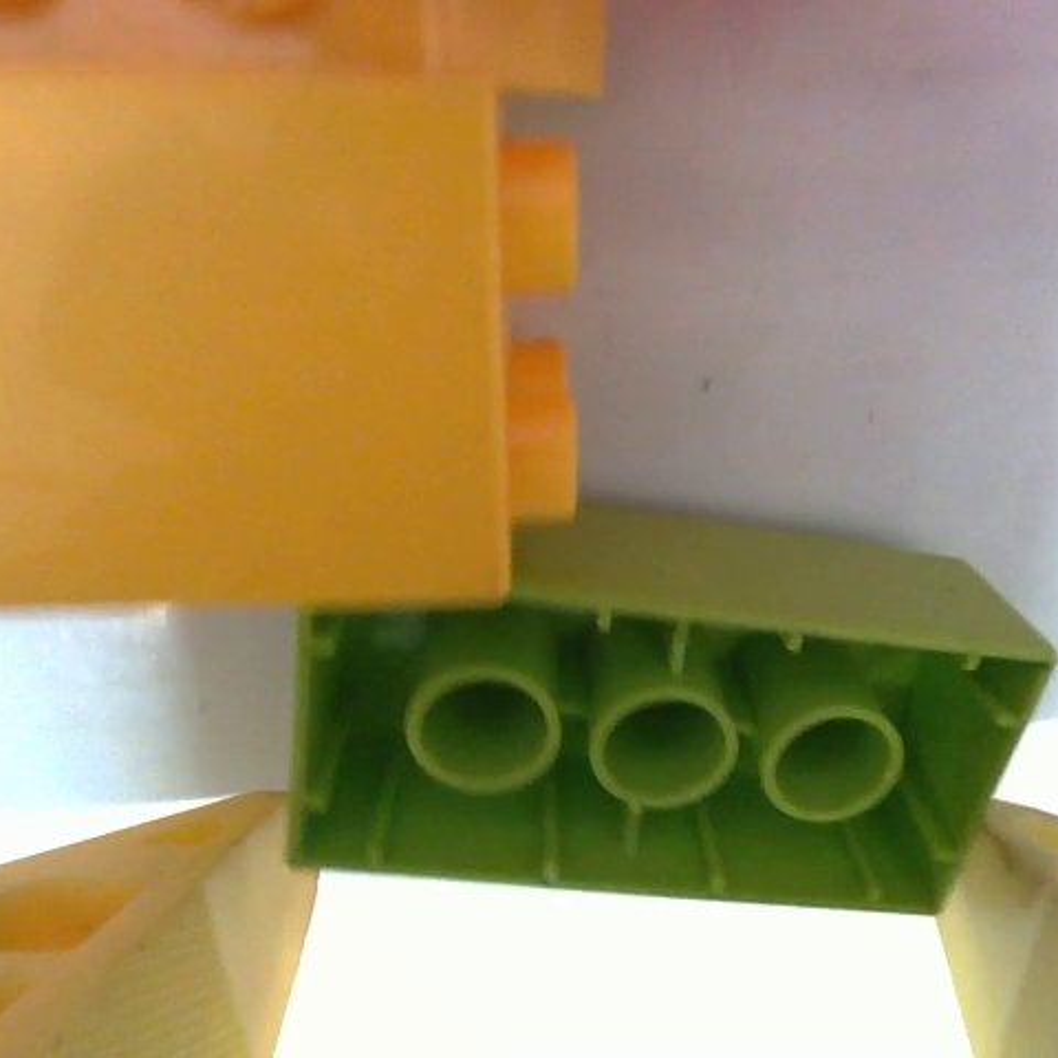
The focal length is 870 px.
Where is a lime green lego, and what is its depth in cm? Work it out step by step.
Position in the image: (702, 706)
Edge pixels: (656, 892), (688, 519)
Span in the image = √((688 - 656)² + (892 - 519)²) = 374 px
Physical span ≈ 3.6 cm
Depth = focal length × physical span / span in the image = 870 × 3.6 / 374 = 8.4 cm
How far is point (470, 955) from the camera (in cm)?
11.4
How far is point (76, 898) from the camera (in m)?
0.072
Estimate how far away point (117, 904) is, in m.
0.071
